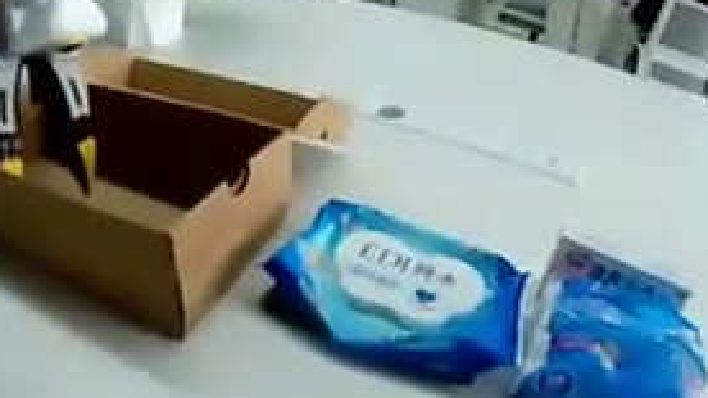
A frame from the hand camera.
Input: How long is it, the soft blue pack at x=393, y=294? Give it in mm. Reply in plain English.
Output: Judging from the image, the soft blue pack at x=393, y=294 is about 168 mm long.
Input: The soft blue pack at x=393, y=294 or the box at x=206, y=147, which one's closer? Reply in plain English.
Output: Depth-wise, of the box at x=206, y=147 and the soft blue pack at x=393, y=294, the nearer is the soft blue pack.
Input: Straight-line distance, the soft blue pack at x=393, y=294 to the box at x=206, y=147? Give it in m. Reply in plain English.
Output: Straight-line distance, the soft blue pack at x=393, y=294 to the box at x=206, y=147: 0.203 m.
